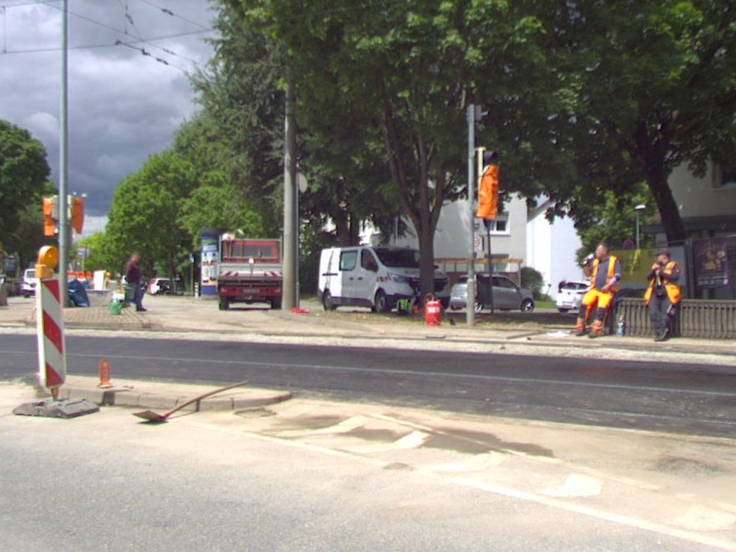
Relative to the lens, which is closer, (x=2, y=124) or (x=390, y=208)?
(x=390, y=208)

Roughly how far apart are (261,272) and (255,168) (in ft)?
60.3

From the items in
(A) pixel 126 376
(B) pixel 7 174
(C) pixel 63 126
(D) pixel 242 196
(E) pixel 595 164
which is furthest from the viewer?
(B) pixel 7 174

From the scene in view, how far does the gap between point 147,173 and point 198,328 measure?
49.7 m

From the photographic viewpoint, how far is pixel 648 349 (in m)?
12.8

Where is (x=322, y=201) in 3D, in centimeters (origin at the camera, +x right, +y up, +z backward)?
(-231, 359, -4193)

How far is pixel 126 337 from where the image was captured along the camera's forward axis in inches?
613

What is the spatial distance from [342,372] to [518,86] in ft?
28.2

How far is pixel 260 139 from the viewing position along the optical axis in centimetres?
4107

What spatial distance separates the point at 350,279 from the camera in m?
24.2

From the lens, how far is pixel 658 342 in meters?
13.3

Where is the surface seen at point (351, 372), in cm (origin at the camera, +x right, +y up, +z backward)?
(-21, -115, -1042)

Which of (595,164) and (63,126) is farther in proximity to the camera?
(595,164)

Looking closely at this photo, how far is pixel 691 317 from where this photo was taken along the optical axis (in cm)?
1379

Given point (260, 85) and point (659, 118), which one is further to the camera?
point (260, 85)

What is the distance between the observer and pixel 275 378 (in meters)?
10.0

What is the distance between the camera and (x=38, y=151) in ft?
243

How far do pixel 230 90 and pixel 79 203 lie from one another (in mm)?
21323

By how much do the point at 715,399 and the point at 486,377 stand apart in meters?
2.58

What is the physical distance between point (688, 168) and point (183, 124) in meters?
56.9

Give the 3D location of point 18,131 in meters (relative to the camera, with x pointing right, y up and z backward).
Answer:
(-30.96, 12.53, -74.02)

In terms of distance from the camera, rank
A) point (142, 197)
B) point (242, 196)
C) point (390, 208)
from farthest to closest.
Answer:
point (142, 197) > point (242, 196) > point (390, 208)

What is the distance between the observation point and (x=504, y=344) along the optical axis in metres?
13.8
